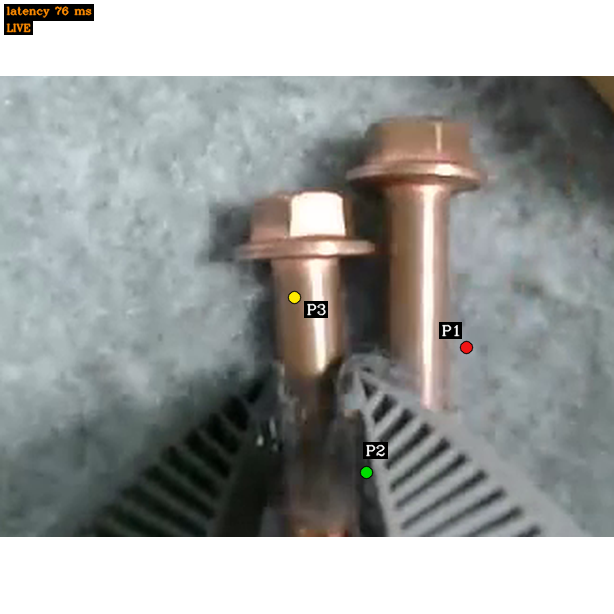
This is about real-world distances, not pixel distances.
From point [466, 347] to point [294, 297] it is 2.8 centimetres.
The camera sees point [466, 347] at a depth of 12.5 centimetres.
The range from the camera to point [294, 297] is 11.6 centimetres.
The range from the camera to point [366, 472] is 10.7 centimetres.
